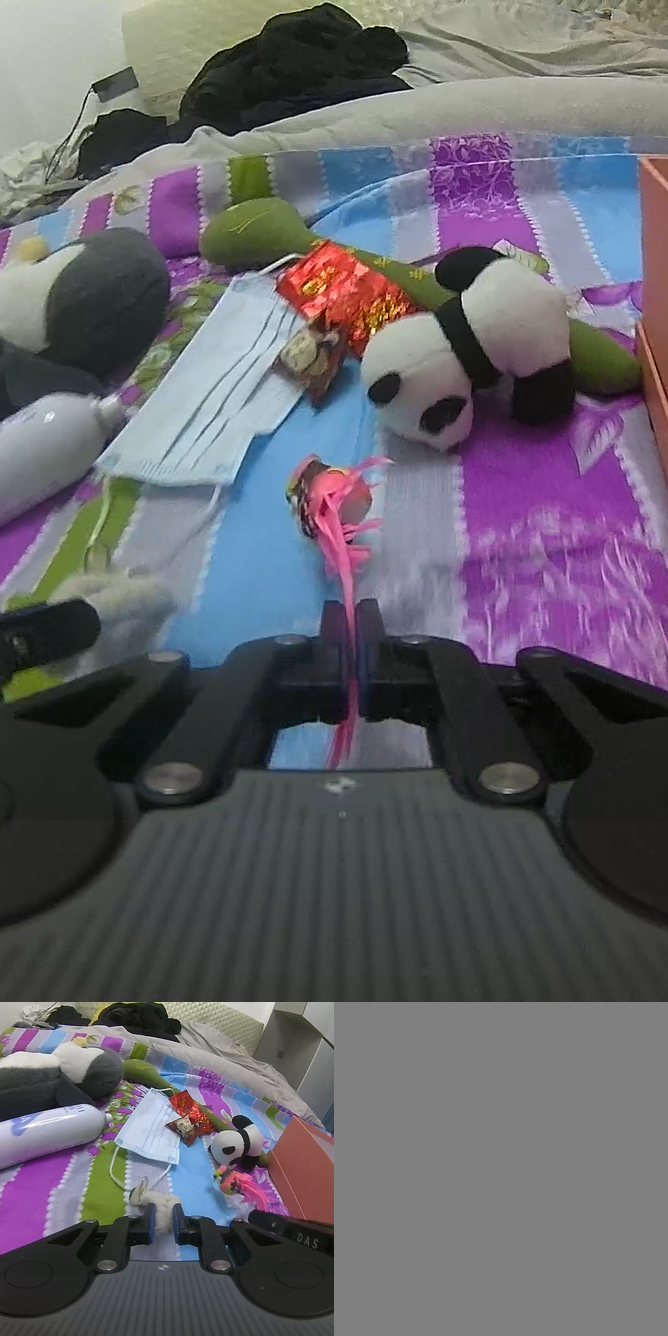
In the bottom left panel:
The estimated depth of the blue face mask at (149, 1128) from the camera is twelve inches.
From where the picture was taken, point (98, 1041) is about eighteen inches away.
Weighing the striped bedspread at (36, 1207) against the grey duvet at (216, 1058) for camera distance, the nearer is the striped bedspread.
In this image, point (69, 1034) is behind the white bottle at (31, 1137) by roughly ten inches.
